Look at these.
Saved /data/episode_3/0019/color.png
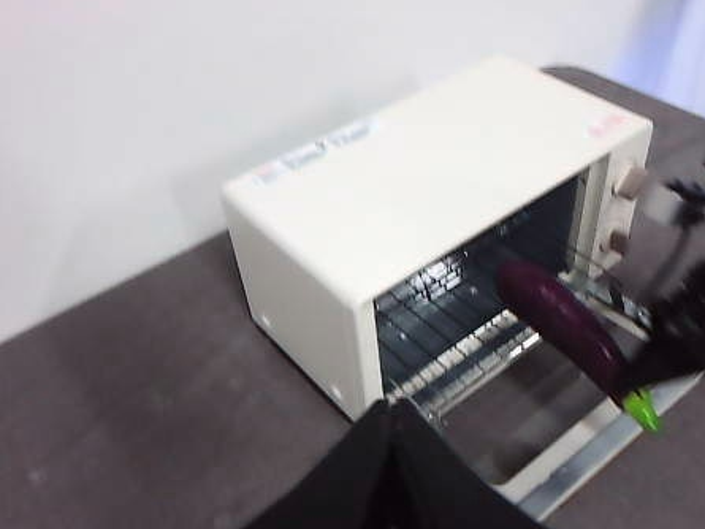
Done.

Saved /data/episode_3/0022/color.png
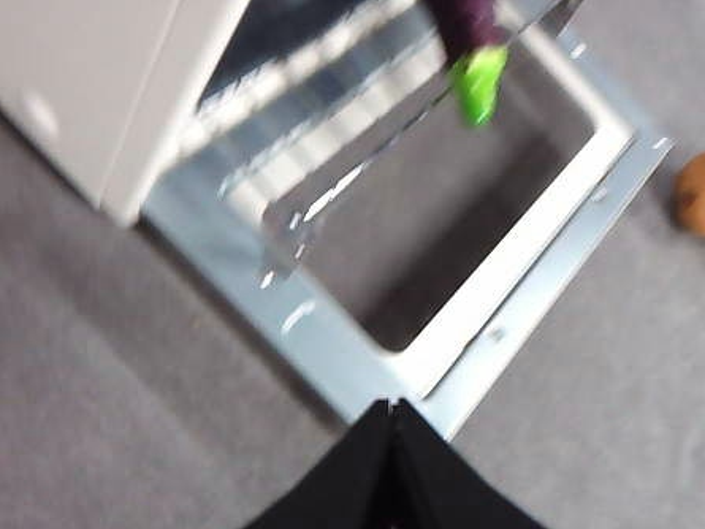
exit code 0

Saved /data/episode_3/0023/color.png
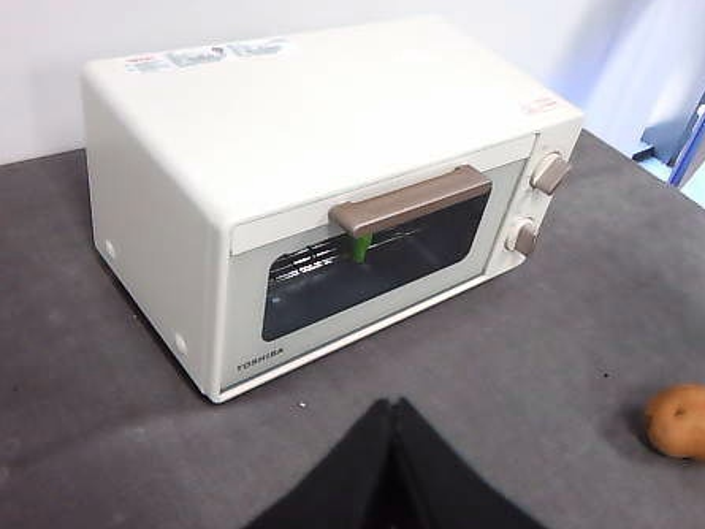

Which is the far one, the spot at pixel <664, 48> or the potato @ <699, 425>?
the spot at pixel <664, 48>
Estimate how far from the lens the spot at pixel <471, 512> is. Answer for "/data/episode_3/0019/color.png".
8.6 cm
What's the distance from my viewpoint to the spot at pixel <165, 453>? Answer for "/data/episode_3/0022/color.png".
30.4 cm
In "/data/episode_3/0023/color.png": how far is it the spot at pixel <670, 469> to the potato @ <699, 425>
4.9 cm
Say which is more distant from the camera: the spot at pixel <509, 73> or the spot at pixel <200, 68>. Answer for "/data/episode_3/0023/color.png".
the spot at pixel <509, 73>
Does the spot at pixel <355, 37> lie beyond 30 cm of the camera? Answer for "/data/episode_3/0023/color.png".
yes
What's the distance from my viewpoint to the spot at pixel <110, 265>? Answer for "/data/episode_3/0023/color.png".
63.6 cm
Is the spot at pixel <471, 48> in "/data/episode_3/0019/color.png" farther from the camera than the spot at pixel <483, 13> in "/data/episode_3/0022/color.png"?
yes
